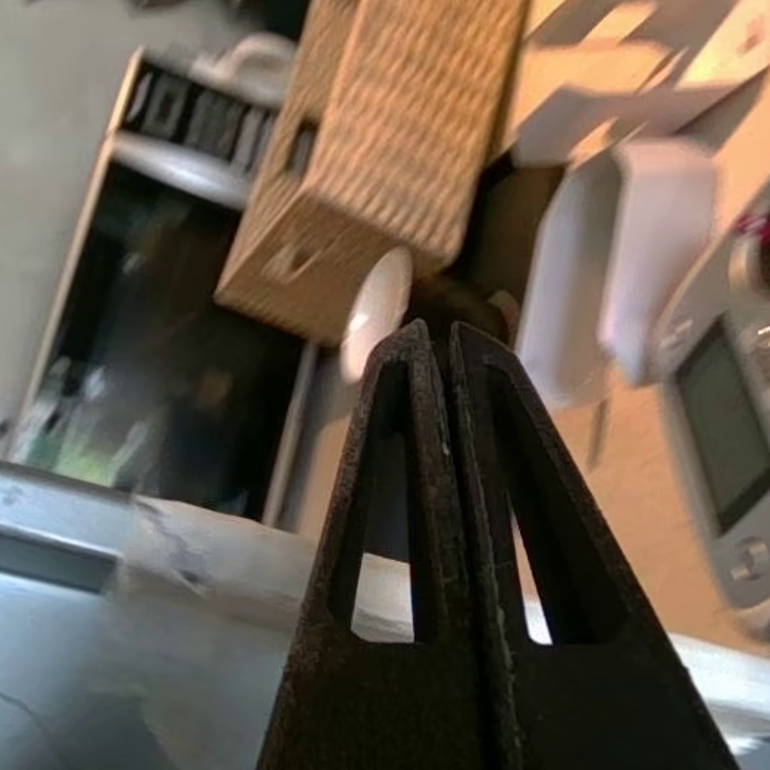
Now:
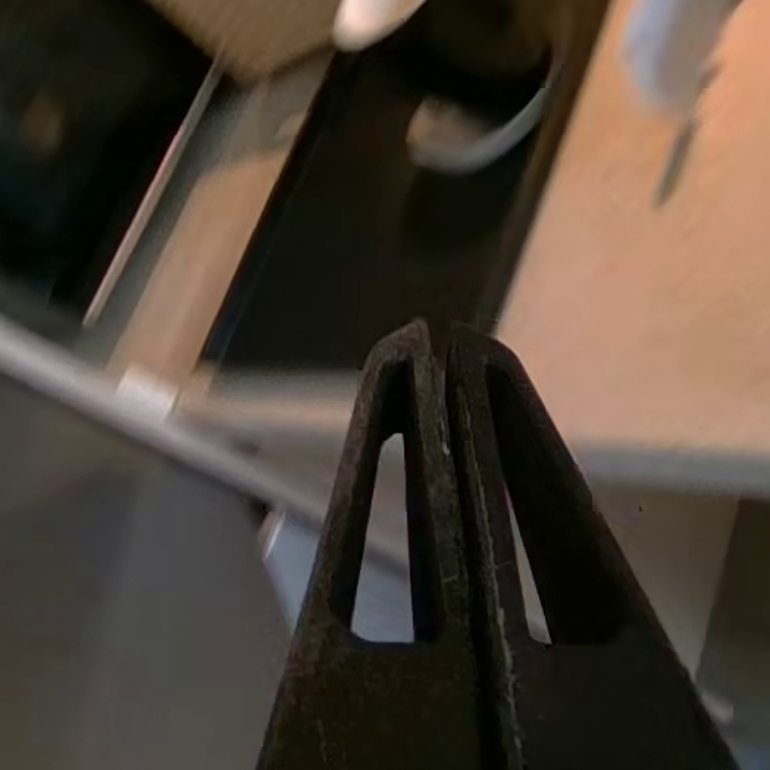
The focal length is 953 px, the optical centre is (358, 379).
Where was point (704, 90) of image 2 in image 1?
[607, 369]
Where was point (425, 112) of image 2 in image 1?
hidden
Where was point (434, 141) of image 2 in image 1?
hidden
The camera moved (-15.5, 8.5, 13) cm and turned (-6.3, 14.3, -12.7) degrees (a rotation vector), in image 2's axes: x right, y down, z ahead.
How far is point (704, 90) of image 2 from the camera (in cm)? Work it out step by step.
Match in image 1: (607, 369)
Lens distortion: small
Without the rotation = (607, 369) rotated by (6.3, -14.3, 12.7) degrees = (374, 294)
Shift in x = 374 − 704 = -330 px
Pixels from centre = 374 − 358 = 16 px
Depth = (focal length × move right − pixels from centre × move ahead) ÷ shift = (953 × (-15.5) − 16 × 13) ÷ (-330) = (-14771.5 − 208) ÷ (-330) = -14979.5 ÷ (-330) = 45.4 cm
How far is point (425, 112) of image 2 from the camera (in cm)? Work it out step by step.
Match in image 1: hidden, so can't triangulate
Depth ≈ 56.8 cm
